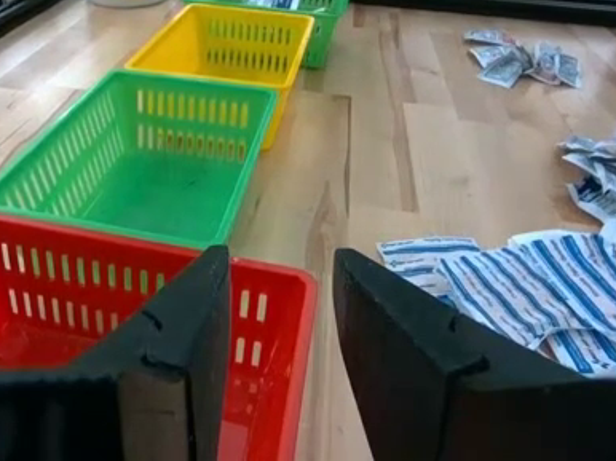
To aim the arm at the red basket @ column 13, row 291, jog it 120 millimetres left and 81 millimetres down.
The remaining forward travel before the fingers are even with the red basket is 119 millimetres.
To line up with the green tray @ column 136, row 168, the gripper must shift left.
